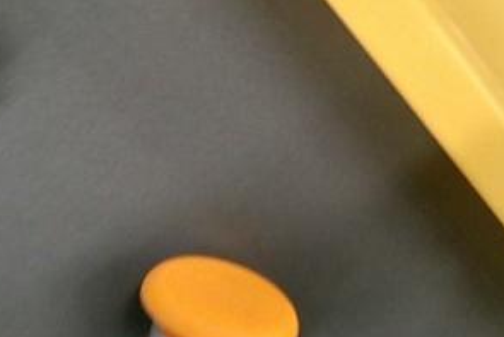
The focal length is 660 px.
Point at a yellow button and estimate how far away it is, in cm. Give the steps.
Pixel: (224, 313)
Opposite edges: (142, 291), (298, 330)
Apparent size = √((298 − 142)² + (330 − 291)²) = 161 px
Actual size ≈ 3.9 cm
Distance from the camera = focal length × actual size ÷ apparent size = 660 × 3.9 ÷ 161 = 16.0 cm
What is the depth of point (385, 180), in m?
0.173
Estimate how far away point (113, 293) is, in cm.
17.9
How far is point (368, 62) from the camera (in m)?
0.167
